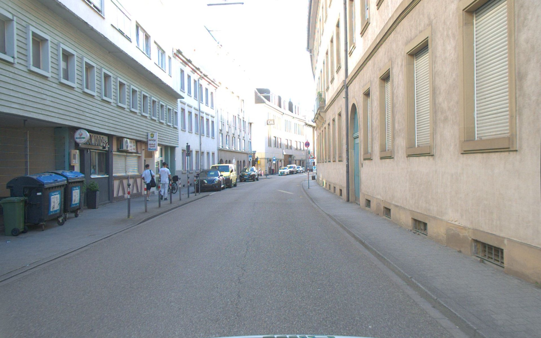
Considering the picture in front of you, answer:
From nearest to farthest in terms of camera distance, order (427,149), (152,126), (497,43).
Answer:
(497,43), (427,149), (152,126)

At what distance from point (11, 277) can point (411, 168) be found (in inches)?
315

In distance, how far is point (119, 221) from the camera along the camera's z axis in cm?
1360

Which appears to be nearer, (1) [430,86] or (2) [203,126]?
(1) [430,86]

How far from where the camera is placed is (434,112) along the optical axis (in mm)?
8791

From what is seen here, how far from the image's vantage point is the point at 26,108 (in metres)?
12.6

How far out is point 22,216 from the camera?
11.7 metres

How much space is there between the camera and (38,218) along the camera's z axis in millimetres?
12195

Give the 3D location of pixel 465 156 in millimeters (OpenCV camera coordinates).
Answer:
(3171, -161, 7566)

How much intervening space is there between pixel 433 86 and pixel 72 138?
1263 centimetres

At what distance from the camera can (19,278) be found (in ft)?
22.3

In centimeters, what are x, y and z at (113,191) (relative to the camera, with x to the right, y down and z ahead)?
(-731, 110, 2067)

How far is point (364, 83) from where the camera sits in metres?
16.0

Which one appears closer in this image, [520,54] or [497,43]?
[520,54]

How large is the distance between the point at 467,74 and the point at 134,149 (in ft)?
62.3

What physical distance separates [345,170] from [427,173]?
444 inches

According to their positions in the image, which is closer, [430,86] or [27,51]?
[430,86]

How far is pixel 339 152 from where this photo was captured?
74.6ft

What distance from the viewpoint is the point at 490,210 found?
679cm

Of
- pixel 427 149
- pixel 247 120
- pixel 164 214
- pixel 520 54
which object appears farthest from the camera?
pixel 247 120

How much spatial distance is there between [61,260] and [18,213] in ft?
14.8

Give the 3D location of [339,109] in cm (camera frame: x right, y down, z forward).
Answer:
(315, -265, 2214)

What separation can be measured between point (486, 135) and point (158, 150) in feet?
68.3
